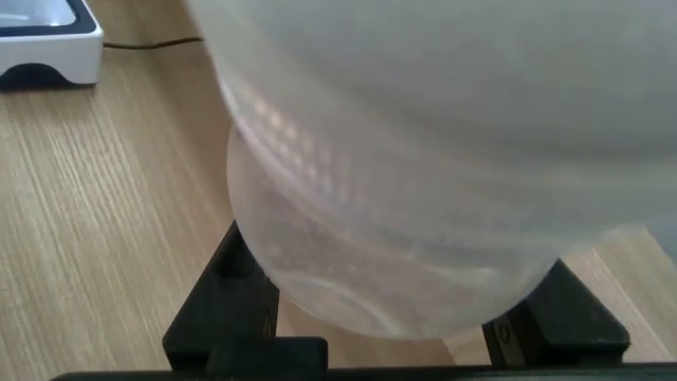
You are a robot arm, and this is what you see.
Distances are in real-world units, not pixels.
distance from the spot at pixel column 49, row 338 to the spot at pixel column 119, row 133 = 0.177 m
the spot at pixel column 49, row 338 distance to camera = 0.222 m
depth of the spot at pixel column 150, row 42 = 0.397 m
which farther the spot at pixel column 119, row 133 vs the spot at pixel column 25, row 174 = the spot at pixel column 119, row 133
sensor-to-spot at pixel column 117, row 216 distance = 0.283 m
Distance (the spot at pixel column 150, row 42, the spot at pixel column 25, row 174) = 0.212 m
the spot at pixel column 30, row 97 range from camera = 0.286 m
Distance (the spot at pixel column 117, row 216, the spot at pixel column 30, row 97) = 0.124 m
